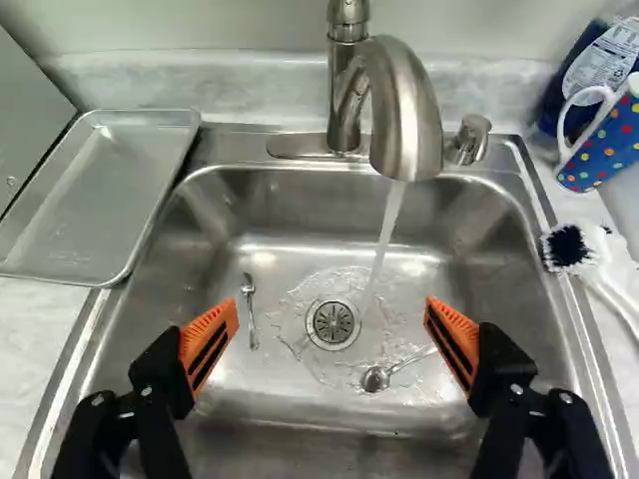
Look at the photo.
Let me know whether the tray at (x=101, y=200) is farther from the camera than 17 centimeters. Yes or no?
Yes.
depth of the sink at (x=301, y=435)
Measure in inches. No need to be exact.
Estimated at 15 inches.
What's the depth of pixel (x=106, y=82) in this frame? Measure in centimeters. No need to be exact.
40 centimeters from the camera.
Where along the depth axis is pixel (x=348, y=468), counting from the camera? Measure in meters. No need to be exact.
Close to 0.34 meters.
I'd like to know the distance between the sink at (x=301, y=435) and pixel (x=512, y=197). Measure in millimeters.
Roughly 504 millimeters.
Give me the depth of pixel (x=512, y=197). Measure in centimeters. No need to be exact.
About 36 centimeters.
